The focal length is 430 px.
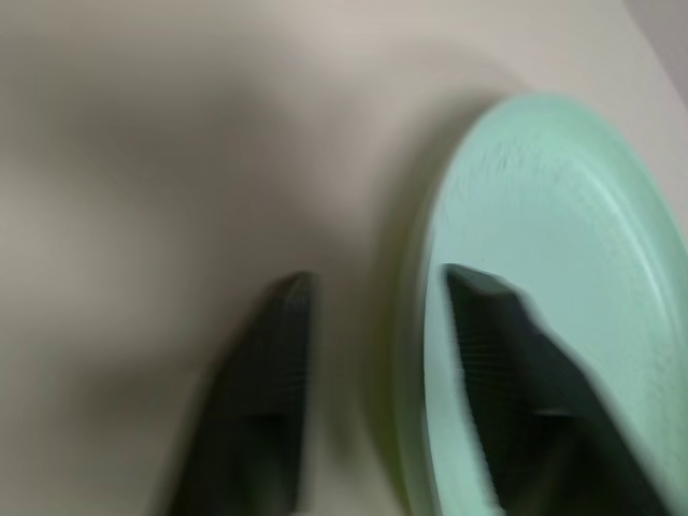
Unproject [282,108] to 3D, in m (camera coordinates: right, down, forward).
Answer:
(-0.015, -0.041, 0.116)

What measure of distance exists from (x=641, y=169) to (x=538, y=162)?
2.81 inches

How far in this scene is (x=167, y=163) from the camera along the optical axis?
9.5cm

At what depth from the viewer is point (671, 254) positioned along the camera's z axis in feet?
0.644

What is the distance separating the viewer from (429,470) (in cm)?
9.0

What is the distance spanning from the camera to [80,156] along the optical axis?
0.282ft

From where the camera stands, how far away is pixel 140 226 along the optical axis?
8.9cm

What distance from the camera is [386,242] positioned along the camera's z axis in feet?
0.409

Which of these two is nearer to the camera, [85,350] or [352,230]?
[85,350]

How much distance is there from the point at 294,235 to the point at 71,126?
0.053 metres

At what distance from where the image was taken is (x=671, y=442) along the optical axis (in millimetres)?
187

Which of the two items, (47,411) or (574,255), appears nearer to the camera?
(47,411)

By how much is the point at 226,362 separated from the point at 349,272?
0.170 feet

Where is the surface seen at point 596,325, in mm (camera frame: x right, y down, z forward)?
(107, 28, 175)

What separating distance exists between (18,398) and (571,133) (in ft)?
0.658

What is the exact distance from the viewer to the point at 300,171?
0.376 ft

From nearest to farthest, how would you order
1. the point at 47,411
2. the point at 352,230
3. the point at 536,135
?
the point at 47,411, the point at 352,230, the point at 536,135

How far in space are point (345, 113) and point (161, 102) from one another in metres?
0.054

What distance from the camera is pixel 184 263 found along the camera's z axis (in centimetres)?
9.2

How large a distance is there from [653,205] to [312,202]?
0.579 feet

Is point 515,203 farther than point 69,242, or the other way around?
point 515,203

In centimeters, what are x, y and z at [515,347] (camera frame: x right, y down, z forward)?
(2.9, 1.5, 7.0)

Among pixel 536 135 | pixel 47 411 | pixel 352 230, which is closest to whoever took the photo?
pixel 47 411
